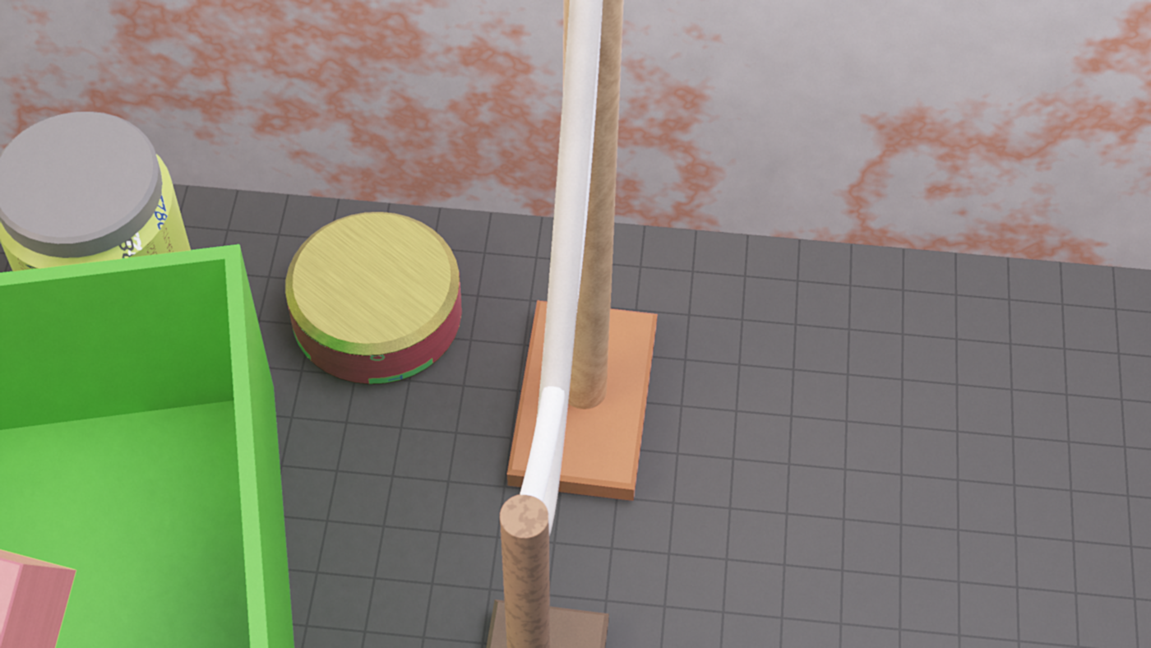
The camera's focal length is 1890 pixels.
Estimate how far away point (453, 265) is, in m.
0.930
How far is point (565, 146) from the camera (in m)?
0.673
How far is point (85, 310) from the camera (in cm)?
84.1
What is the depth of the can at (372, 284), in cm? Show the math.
Real span ~ 8.8 cm
Edge pixels: (358, 213), (392, 382)
Apparent span = sqrt((392 - 358)**2 + (382 - 213)**2) = 172 px
Distance from the camera = focal length * real span / apparent span = 1890 * 8.8 / 172 = 96.7 cm
